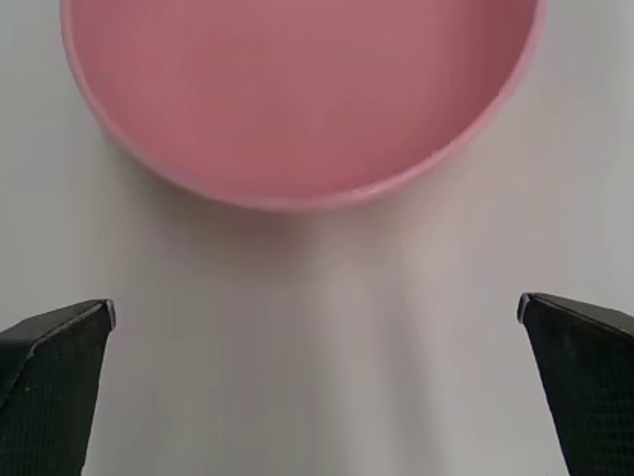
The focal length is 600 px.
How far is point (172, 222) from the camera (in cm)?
22.1
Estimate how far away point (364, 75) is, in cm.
21.8
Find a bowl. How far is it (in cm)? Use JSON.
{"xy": [285, 53], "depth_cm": 22.3}
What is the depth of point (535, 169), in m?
0.214
